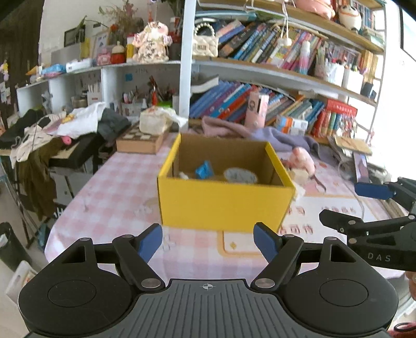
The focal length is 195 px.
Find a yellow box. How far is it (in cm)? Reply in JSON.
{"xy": [223, 205], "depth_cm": 33.1}
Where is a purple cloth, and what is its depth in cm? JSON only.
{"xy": [283, 139], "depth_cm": 72.7}
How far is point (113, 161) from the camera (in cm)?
56.6
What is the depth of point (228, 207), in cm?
33.4
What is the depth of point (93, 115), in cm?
64.3
